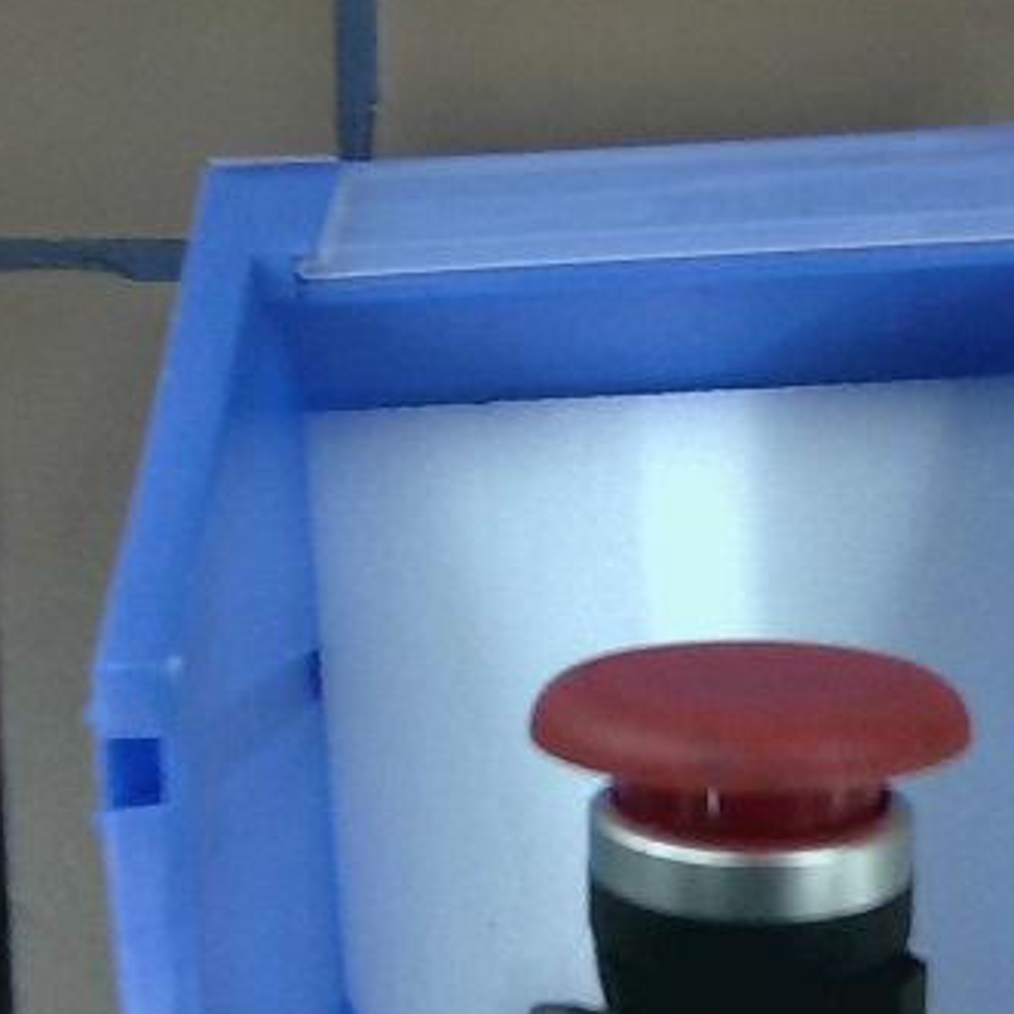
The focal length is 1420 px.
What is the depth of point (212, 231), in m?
0.28
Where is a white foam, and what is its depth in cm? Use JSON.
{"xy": [503, 540], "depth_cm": 31.8}
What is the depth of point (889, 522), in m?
0.32
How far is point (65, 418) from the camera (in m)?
0.34
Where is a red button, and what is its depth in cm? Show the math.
Pixel: (727, 739)
Endpoints: (537, 742), (966, 742)
Size in the image = 966 - 537 = 429 px
Physical size ~ 4.4 cm
Depth = focal length * physical size / size in the image = 1420 * 4.4 / 429 = 14.6 cm
